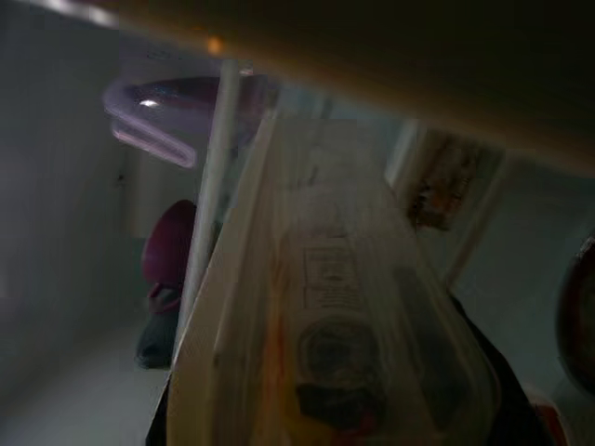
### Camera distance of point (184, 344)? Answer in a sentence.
The z-distance from the camera to point (184, 344) is 6.9 cm.

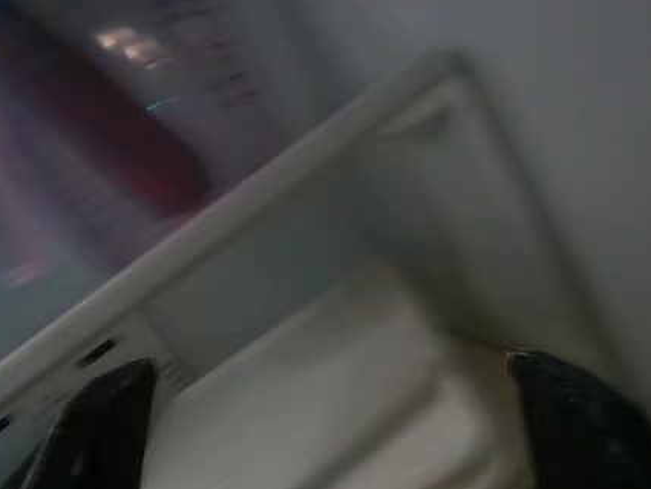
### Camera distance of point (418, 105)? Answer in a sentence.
The z-distance from the camera to point (418, 105) is 16.7 cm.

